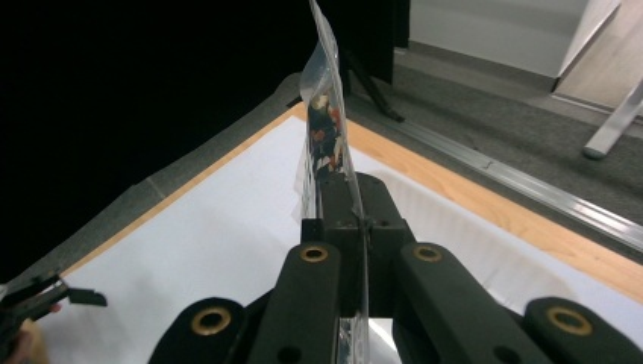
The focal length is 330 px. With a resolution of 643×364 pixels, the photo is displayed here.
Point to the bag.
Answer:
[326,114]

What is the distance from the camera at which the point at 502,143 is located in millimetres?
1334

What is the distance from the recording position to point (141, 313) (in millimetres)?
423

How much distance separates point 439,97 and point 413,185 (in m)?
1.33

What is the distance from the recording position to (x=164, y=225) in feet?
1.67

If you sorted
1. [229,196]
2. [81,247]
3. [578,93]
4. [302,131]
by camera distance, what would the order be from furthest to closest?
1. [578,93]
2. [81,247]
3. [302,131]
4. [229,196]

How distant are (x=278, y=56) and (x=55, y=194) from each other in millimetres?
1046

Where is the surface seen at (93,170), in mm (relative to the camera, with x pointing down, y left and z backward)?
(-41, 857, -1233)

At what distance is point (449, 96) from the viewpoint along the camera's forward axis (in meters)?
1.56

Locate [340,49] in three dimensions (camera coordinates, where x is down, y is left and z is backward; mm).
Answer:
(-593, -87, -1475)

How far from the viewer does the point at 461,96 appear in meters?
1.55

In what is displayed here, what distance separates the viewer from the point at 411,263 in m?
0.07

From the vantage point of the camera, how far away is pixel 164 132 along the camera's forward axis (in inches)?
53.48

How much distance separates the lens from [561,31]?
1.30m

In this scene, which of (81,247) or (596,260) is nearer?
(596,260)

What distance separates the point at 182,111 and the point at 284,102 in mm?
509

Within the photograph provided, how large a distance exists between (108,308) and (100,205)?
42.86 inches

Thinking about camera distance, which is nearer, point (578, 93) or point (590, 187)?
point (590, 187)
